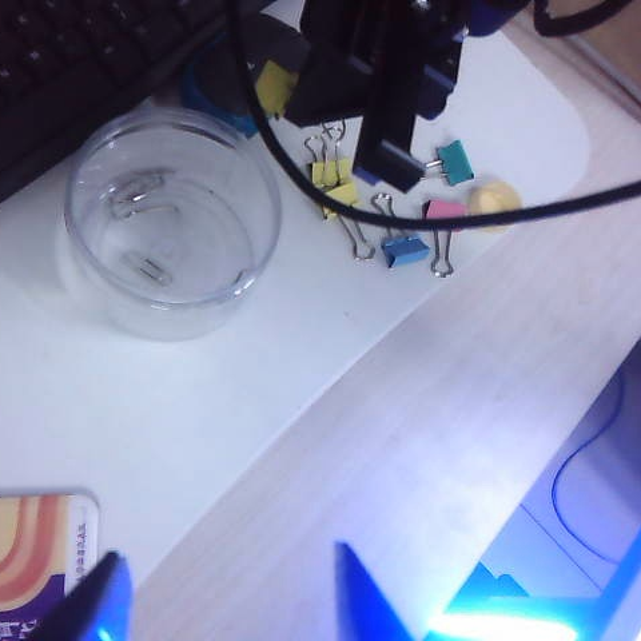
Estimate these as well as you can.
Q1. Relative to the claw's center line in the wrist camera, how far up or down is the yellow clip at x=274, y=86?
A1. 3.8 cm up

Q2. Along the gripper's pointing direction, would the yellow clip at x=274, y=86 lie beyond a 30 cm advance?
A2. no

